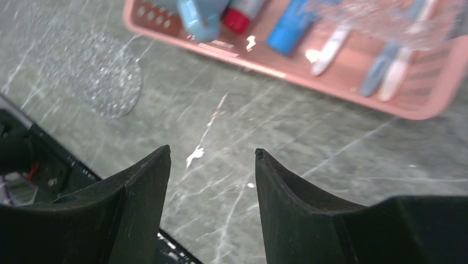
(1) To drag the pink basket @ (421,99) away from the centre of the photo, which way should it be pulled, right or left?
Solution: right
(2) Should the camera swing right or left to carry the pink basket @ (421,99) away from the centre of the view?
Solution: left
